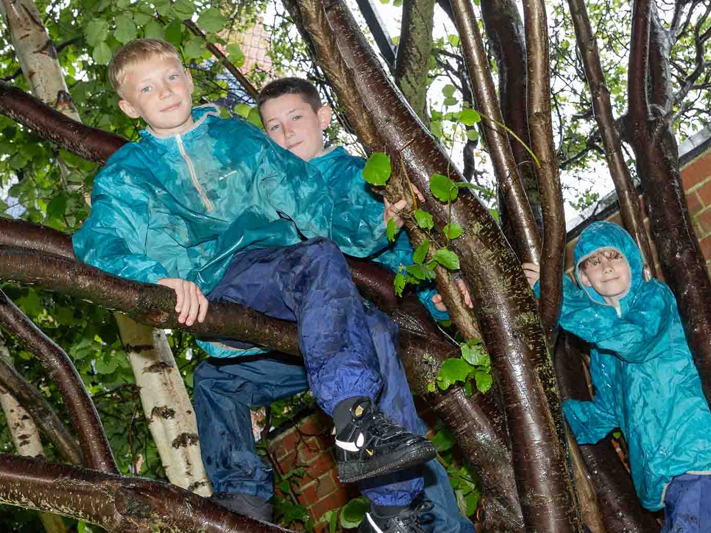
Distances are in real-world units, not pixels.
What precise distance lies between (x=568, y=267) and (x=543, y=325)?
1429 mm

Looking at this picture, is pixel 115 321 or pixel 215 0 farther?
pixel 215 0

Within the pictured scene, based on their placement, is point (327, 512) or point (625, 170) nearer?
point (625, 170)

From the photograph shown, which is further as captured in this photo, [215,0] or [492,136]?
[215,0]

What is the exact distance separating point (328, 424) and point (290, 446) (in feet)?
1.16

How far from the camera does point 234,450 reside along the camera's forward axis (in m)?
2.73

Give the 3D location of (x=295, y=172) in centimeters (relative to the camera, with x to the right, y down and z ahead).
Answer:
(-17, -27, 267)

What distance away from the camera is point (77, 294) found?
6.73 feet

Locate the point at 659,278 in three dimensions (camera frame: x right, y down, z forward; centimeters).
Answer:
(126, 5, 372)

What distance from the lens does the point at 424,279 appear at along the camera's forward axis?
9.22 ft

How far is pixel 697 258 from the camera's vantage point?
3.29 meters

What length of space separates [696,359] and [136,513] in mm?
1983

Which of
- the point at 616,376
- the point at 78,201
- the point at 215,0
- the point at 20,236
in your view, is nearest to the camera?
the point at 20,236

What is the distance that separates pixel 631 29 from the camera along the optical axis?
361cm

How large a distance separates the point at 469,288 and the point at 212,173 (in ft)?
2.97

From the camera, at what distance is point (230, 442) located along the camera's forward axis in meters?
2.74

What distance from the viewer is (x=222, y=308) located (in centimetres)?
218

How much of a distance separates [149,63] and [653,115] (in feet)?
6.59

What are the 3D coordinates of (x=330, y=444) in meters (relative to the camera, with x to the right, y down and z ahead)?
(-0.14, 0.99, 5.08)

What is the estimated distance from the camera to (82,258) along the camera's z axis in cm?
248

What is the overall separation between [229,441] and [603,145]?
2.02m

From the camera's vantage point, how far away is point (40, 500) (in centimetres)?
217

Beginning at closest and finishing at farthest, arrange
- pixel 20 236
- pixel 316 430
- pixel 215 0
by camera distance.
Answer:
1. pixel 20 236
2. pixel 316 430
3. pixel 215 0
